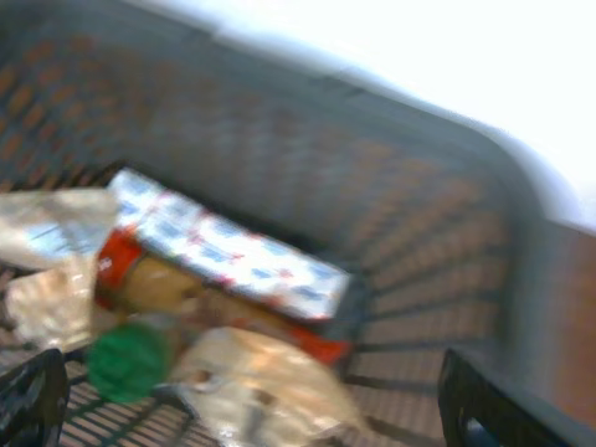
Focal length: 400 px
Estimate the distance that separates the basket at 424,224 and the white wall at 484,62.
From the basket at 424,224 to the white wall at 484,62 it is 191 millimetres.

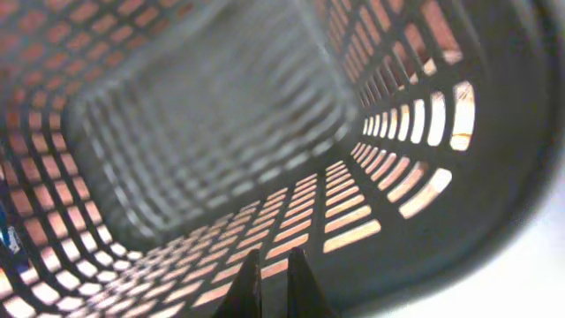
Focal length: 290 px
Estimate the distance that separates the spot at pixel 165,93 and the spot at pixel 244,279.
From the spot at pixel 165,93 to the spot at pixel 244,279 it is 338 millimetres.

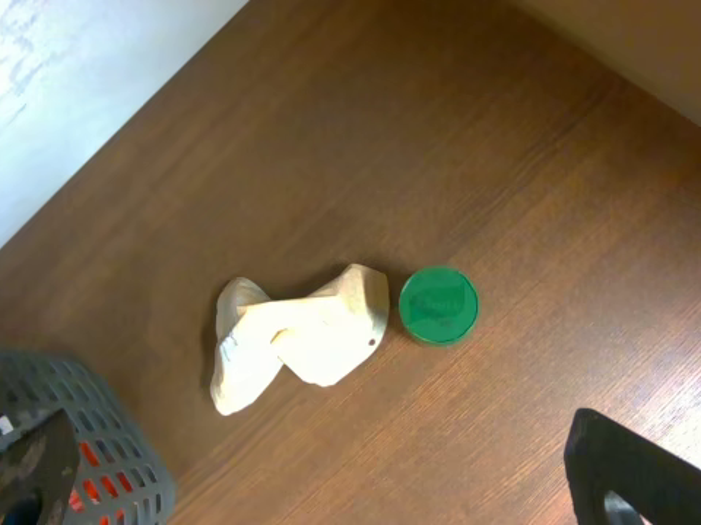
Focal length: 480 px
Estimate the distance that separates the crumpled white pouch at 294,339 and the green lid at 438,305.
From the crumpled white pouch at 294,339 to the green lid at 438,305 it is 141 millimetres.

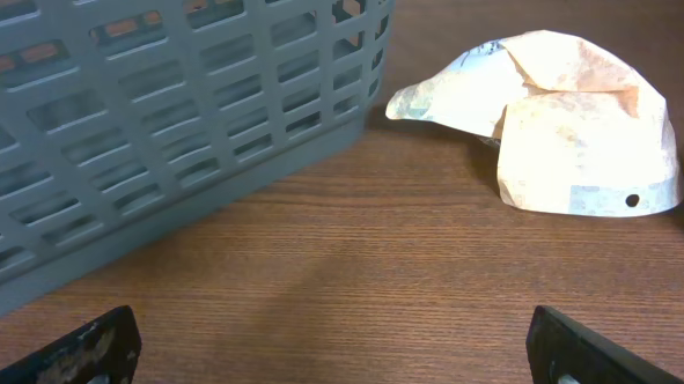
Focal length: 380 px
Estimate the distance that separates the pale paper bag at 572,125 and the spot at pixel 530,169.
From the pale paper bag at 572,125 to the spot at pixel 530,169 it is 37 millimetres.

